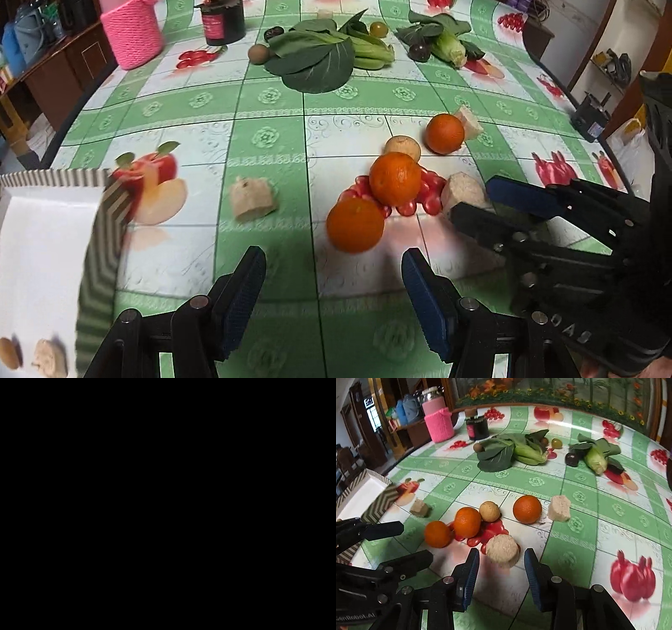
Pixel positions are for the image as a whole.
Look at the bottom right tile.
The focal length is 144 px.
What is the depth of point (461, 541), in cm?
15.8
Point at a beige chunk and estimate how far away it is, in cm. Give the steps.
Position in the image: (503, 551)
Endpoints: (492, 537), (515, 564)
Span in pixels = √((515 − 492)² + (564 − 537)²) = 35 px
Real span ≈ 3.3 cm
Distance = focal length × real span / span in pixels = 144 × 3.3 / 35 = 13.6 cm
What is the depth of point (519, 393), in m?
0.820
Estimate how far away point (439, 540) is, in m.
0.142
